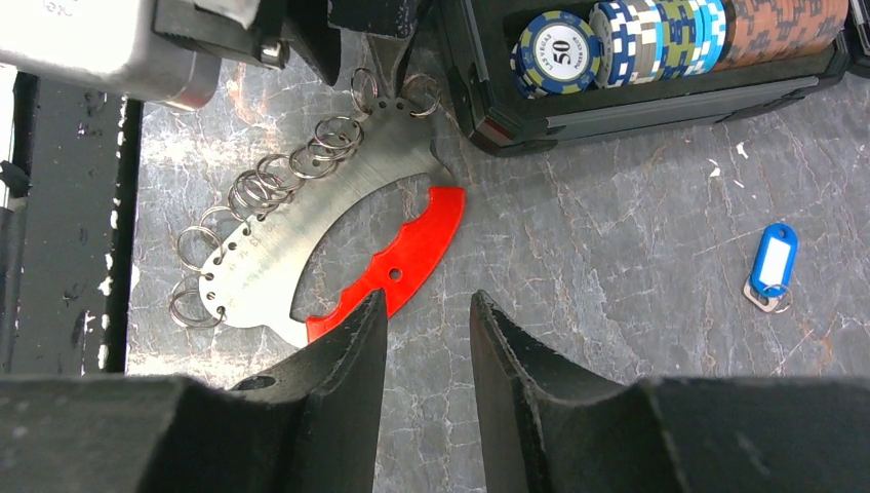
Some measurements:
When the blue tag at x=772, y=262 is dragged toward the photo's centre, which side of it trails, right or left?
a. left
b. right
b.
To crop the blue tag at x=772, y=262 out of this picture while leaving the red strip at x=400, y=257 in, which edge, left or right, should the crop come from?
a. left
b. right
b.
